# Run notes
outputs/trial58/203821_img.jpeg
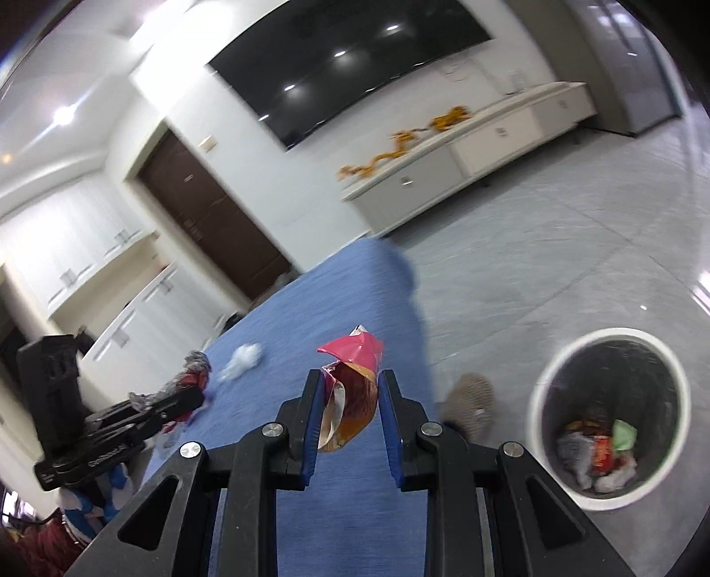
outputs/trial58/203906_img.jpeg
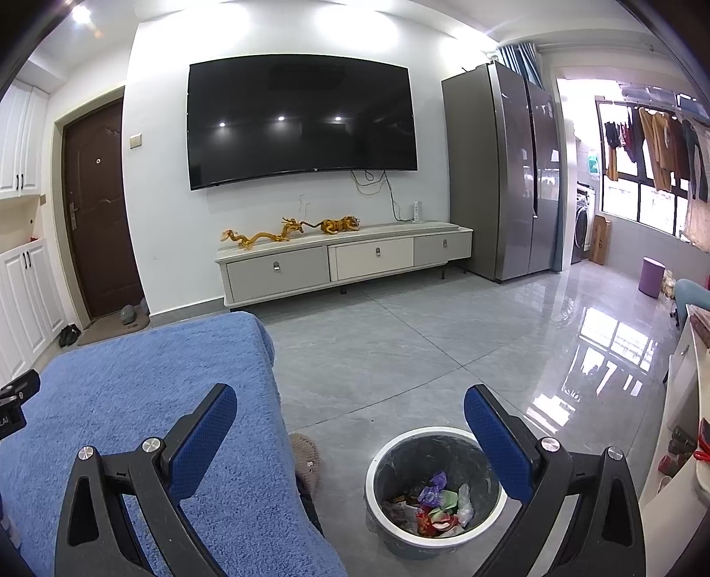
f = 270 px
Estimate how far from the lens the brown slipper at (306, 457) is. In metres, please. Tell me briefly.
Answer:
Approximately 0.624 m.
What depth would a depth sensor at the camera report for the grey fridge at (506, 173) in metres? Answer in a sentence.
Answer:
It's 1.492 m away.
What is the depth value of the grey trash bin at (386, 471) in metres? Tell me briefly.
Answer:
About 0.427 m from the camera.
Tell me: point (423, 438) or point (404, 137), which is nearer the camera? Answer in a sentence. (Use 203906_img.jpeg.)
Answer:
I'd say point (423, 438).
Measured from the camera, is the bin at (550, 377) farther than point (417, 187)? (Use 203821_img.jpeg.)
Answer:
Nope
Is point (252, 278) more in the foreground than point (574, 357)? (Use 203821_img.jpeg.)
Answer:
Nope
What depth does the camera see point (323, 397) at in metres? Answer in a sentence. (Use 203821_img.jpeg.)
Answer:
That's 0.112 m.
